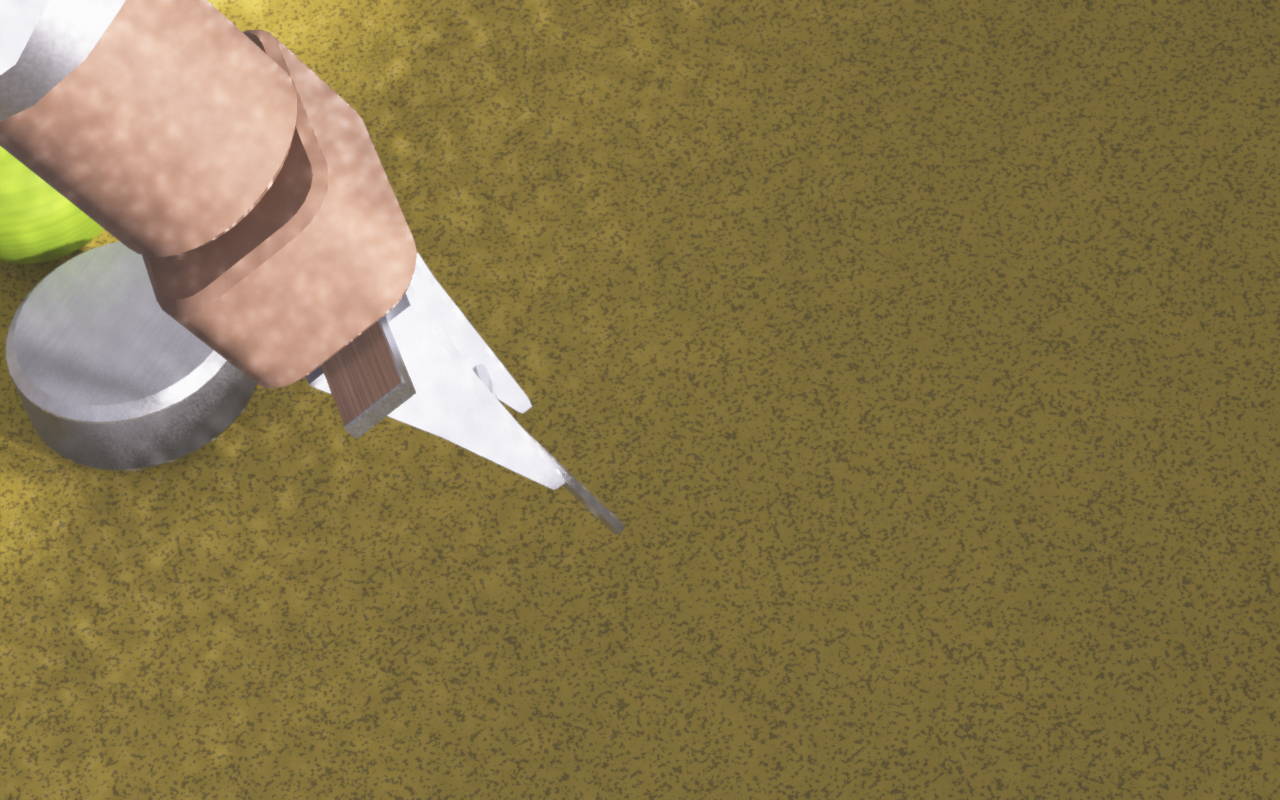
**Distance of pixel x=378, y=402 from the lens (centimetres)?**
Roughly 76.1 cm

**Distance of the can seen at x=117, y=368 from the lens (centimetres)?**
Roughly 103.7 cm

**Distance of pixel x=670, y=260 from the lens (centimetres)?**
Roughly 108.5 cm

